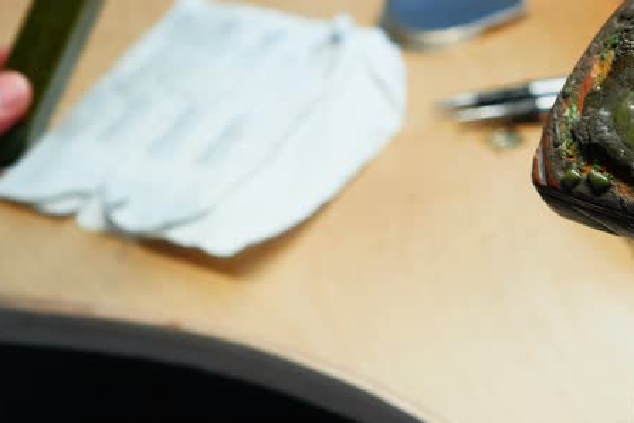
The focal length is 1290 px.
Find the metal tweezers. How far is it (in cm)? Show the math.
Location: (505, 102)
Endpoints: (444, 111), (559, 92)
Size in the image = √((559 − 444)² + (111 − 92)²) = 117 px
Actual size ≈ 6.3 cm
Depth = focal length × actual size / size in the image = 1290 × 6.3 / 117 = 69.5 cm
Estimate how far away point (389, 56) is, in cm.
74.1
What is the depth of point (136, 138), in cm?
73.0
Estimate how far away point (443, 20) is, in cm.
75.8
